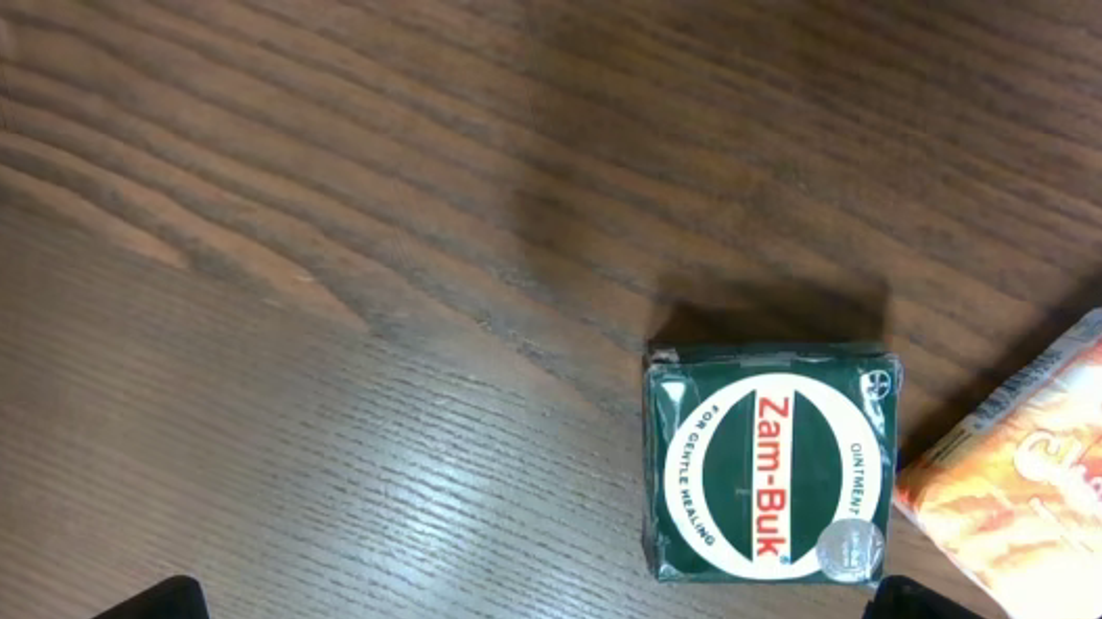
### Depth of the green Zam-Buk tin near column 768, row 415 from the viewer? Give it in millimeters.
172 mm

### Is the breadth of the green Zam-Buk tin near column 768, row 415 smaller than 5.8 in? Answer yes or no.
Yes

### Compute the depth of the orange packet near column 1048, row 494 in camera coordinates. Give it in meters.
0.166 m

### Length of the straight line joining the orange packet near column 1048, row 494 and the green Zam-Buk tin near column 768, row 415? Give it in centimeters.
7.1 cm

